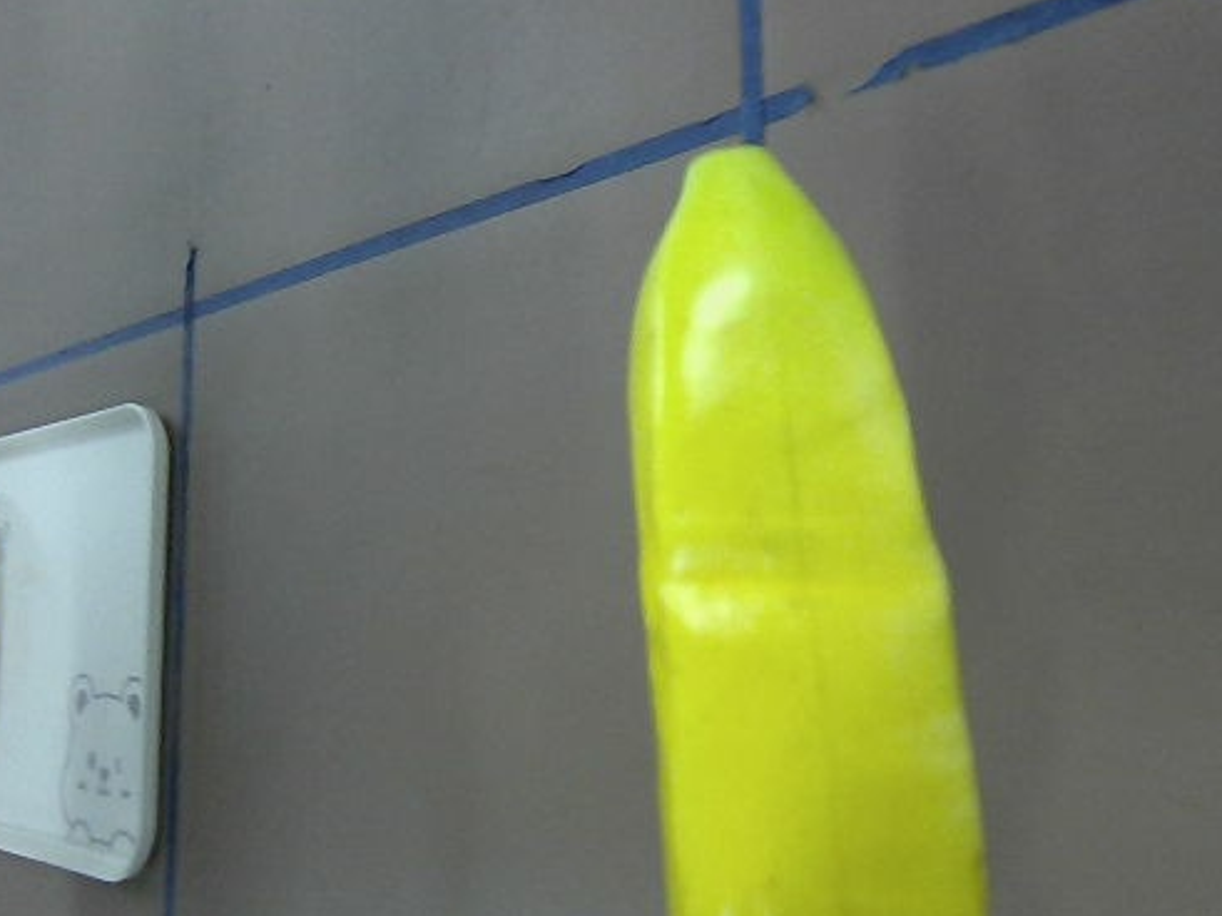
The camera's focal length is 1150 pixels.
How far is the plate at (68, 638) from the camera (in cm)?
71.9
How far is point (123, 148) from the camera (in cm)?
72.1
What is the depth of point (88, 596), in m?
0.70
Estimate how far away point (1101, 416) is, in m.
0.33
